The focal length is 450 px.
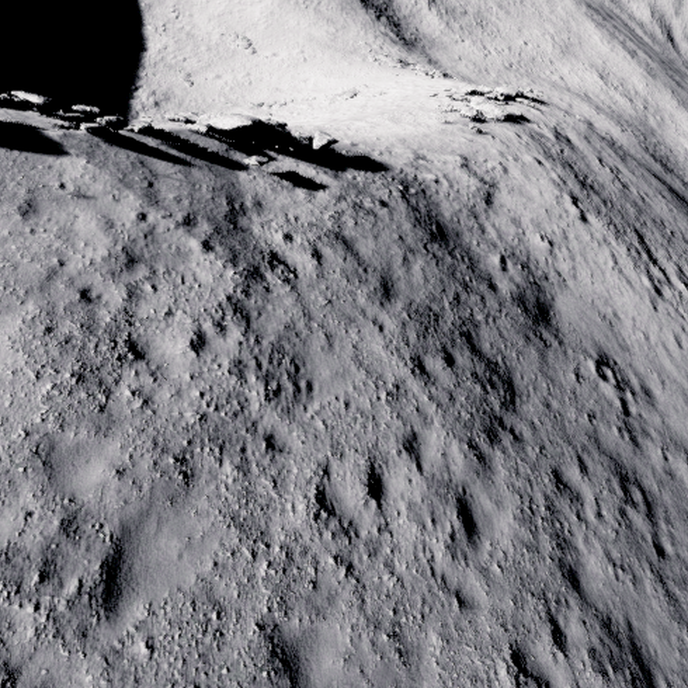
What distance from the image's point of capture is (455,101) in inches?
1246

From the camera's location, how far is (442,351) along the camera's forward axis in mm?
10924

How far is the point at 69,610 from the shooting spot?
5304mm

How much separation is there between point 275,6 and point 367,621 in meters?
71.8

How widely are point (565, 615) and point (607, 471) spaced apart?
4.21 meters

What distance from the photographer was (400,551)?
24.4 feet

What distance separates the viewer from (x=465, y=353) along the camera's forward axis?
36.9 ft

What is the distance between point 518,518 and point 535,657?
2.35m

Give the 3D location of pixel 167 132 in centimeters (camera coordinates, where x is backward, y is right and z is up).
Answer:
(-1301, -495, 596)

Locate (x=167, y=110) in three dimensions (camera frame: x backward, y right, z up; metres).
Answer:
(-43.84, -16.67, 22.19)

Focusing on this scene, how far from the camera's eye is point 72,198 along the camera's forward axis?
30.5ft

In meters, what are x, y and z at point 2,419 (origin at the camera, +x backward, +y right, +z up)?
(-6.25, -4.64, -1.03)

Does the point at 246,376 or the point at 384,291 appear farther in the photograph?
the point at 384,291

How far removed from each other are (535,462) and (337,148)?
44.6 feet

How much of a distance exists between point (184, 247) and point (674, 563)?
12970 mm

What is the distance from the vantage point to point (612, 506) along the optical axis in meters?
10.2

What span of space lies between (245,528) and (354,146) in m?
16.3

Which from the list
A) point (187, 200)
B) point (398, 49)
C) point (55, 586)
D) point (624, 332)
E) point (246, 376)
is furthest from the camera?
point (398, 49)

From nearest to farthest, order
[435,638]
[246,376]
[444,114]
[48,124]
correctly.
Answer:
[435,638] < [246,376] < [48,124] < [444,114]

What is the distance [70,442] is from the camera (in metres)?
6.40

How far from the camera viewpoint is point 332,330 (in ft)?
32.1

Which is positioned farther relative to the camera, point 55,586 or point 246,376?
point 246,376

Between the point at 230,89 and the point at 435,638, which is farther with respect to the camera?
the point at 230,89
